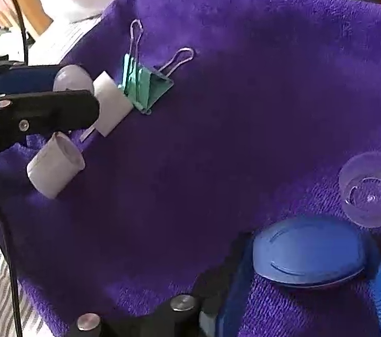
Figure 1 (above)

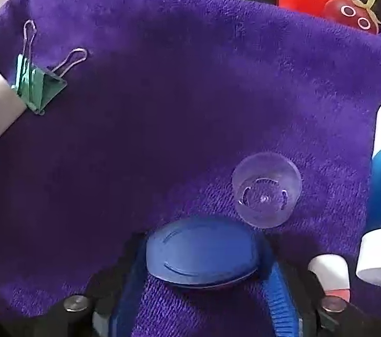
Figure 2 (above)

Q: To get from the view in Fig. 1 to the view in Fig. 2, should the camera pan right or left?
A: right
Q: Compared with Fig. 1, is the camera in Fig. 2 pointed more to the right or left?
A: right
